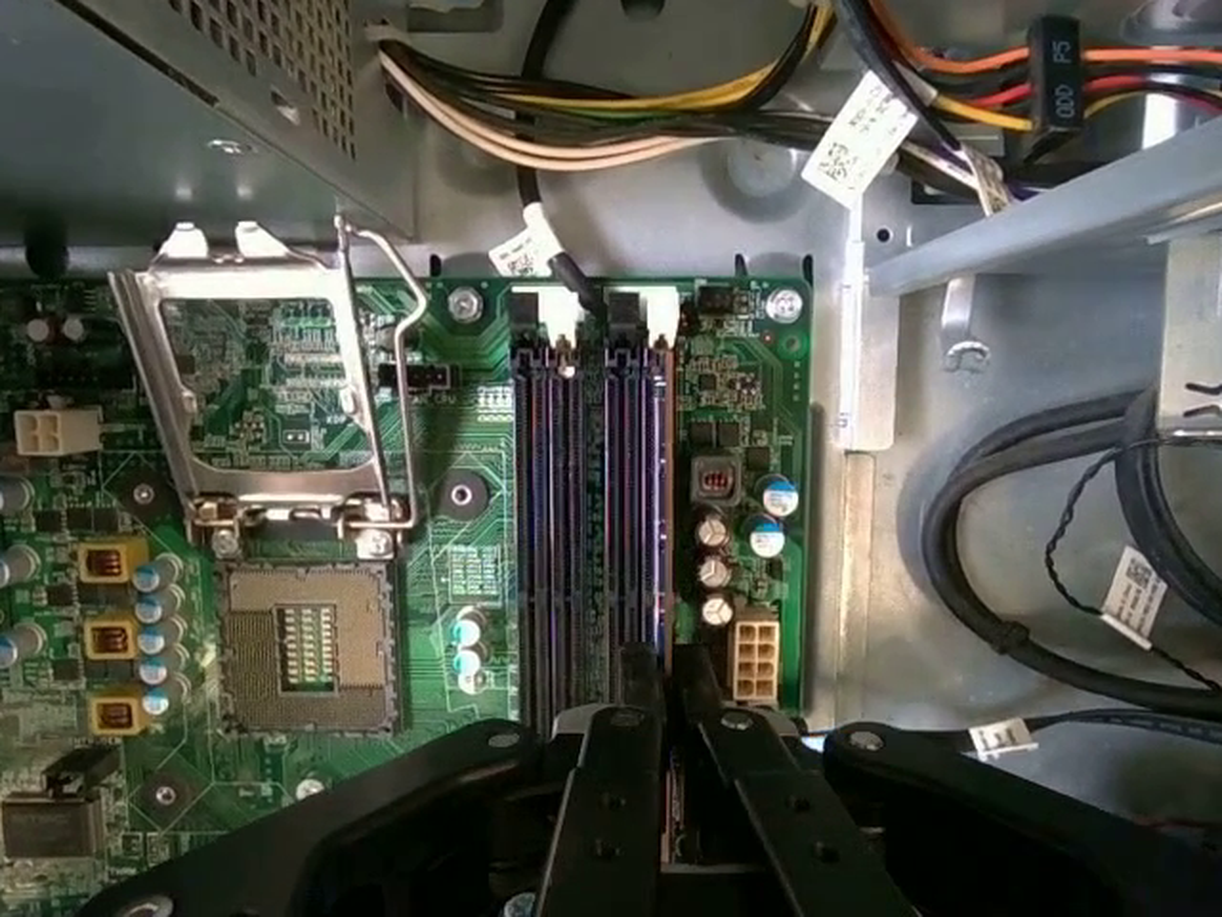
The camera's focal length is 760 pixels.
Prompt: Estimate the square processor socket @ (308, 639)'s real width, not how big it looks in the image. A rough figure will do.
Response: 4 cm

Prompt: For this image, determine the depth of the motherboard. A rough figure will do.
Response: 16 cm

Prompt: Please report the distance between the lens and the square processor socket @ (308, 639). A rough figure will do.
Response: 18 cm

